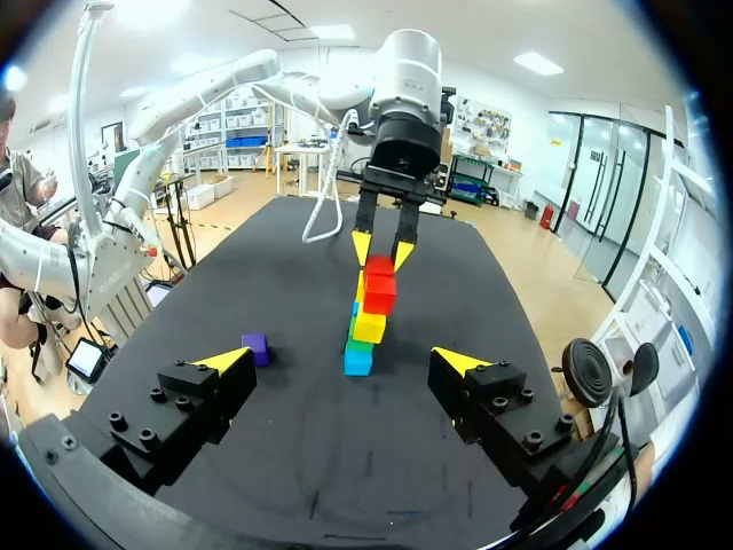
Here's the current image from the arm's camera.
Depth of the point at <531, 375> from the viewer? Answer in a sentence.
The camera sees the point at <531, 375> at a depth of 0.271 m.

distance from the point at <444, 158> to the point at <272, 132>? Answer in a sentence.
In the real scene, the point at <444, 158> and the point at <272, 132> are separated by 3.022 m, point to point.

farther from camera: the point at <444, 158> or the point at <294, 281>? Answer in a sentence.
Seen from the camera, of the point at <444, 158> and the point at <294, 281> the further one is the point at <444, 158>.

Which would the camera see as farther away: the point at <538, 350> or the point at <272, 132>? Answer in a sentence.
Checking the point at <538, 350> against the point at <272, 132>, the farther from the camera turns out to be the point at <272, 132>.

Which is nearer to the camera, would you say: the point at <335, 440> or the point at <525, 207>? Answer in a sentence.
Comparing the point at <335, 440> with the point at <525, 207>, the nearer to the camera is the point at <335, 440>.

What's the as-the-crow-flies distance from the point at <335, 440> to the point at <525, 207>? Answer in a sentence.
In the real scene, the point at <335, 440> and the point at <525, 207> are separated by 5.295 m, point to point.

